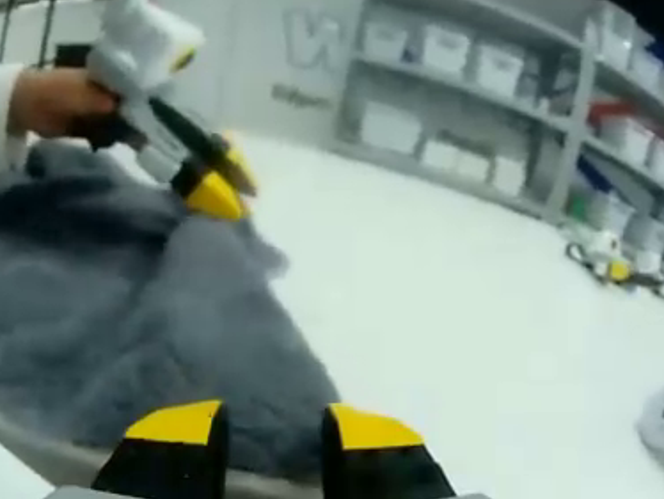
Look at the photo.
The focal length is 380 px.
What's the z-distance of the grey towel at (63, 308) from the camera, in m?
Answer: 0.17 m.
Estimate how far the grey towel at (63, 308) lies from the spot at pixel (63, 52) in the physical scene. (in m)
Answer: 4.16 m.
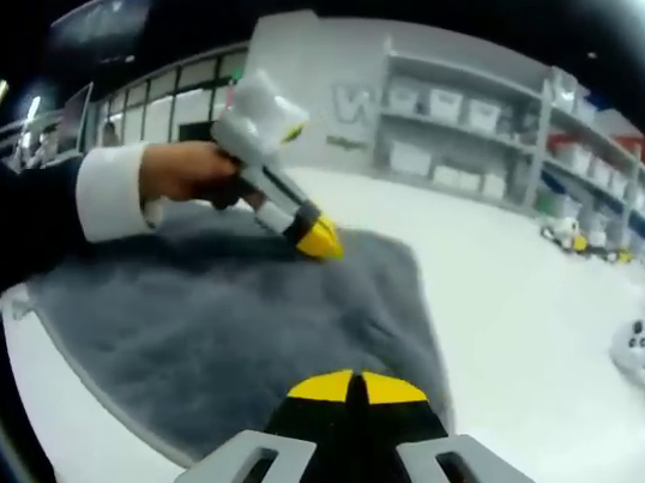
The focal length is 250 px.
What's the z-distance of the towel at (214, 318) from the camera, in m?
Answer: 0.16 m.
Estimate how far the spot at pixel (168, 186) lies from the towel at (214, 318) in the physical scene. (in m)
Answer: 0.15 m.
